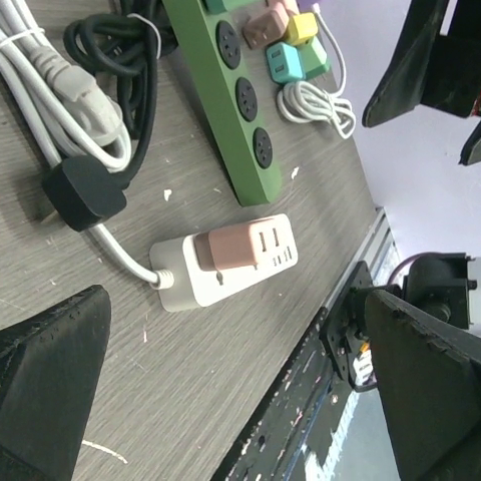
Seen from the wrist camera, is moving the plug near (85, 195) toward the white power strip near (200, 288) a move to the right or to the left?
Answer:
right
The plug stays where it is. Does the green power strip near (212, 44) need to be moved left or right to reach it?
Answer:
left
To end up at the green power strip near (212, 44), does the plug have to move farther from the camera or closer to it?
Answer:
farther
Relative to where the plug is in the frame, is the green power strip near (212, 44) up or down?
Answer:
up
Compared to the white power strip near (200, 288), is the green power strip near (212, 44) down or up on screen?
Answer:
up
